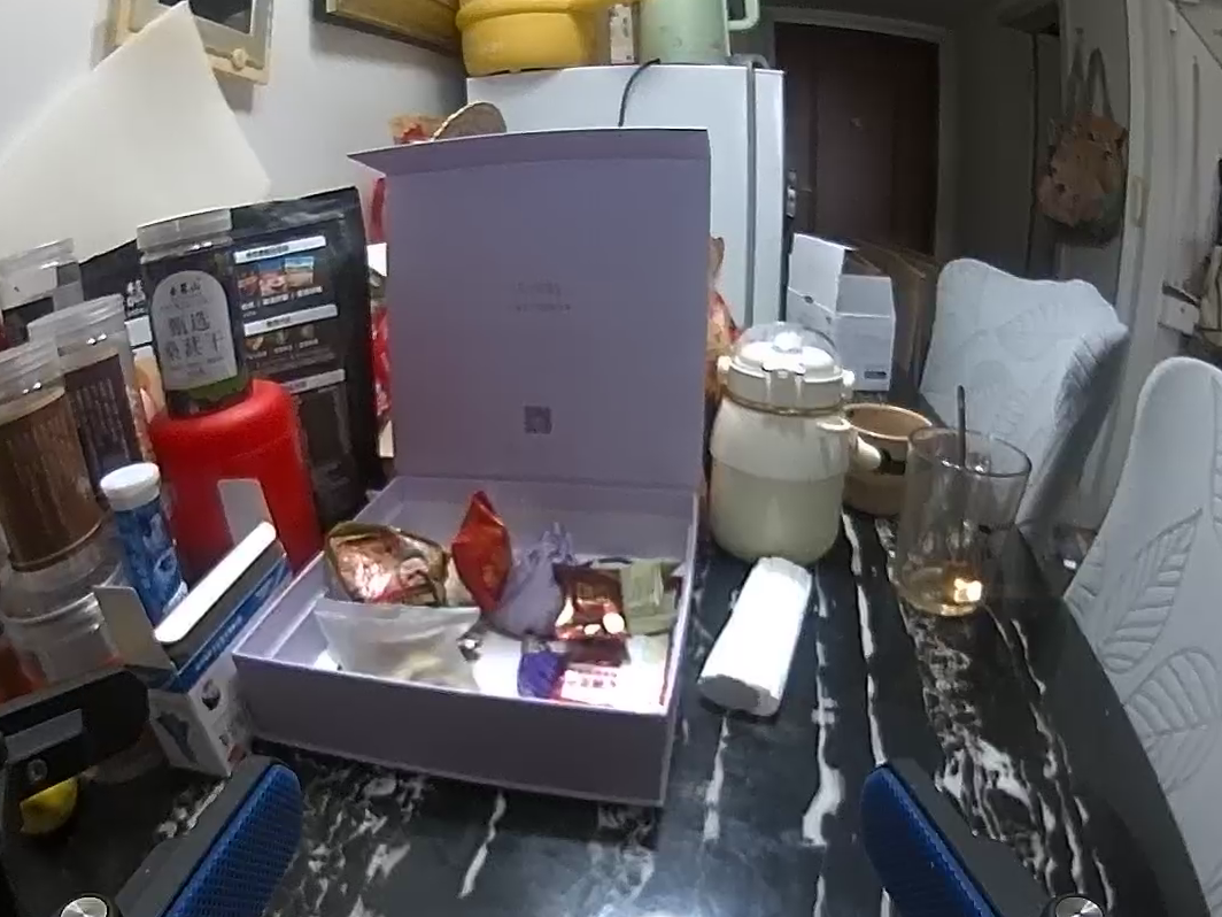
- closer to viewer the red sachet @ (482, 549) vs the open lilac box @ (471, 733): open lilac box
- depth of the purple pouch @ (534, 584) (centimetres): 41.9
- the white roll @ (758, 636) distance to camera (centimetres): 38.8
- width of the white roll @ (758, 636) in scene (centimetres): 4.3
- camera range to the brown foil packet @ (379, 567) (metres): 0.395
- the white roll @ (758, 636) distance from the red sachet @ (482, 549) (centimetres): 16.6
